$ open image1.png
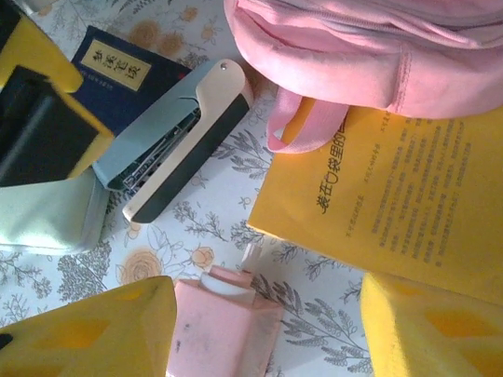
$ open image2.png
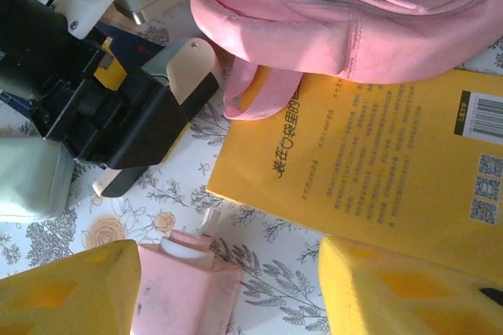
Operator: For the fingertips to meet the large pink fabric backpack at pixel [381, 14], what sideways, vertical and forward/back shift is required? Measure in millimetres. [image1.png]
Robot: right: 73 millimetres, then up: 55 millimetres, then forward: 170 millimetres
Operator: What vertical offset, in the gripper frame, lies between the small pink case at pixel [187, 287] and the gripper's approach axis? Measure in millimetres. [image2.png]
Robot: down: 91 millimetres
